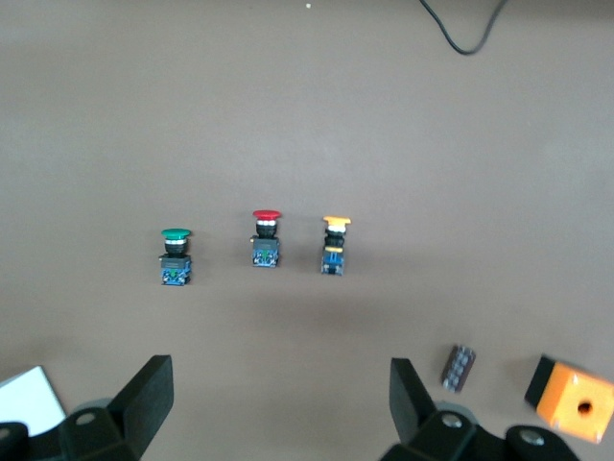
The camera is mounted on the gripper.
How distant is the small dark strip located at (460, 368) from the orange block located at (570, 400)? 5.7 inches
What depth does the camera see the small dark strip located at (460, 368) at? 20.9 inches
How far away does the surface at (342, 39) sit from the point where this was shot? 20.3 inches
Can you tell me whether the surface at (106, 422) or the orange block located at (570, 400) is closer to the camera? The surface at (106, 422)
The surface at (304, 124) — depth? 20.8 inches
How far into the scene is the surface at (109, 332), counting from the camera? 22.1 inches
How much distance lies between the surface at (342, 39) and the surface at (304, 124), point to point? 5.0 inches
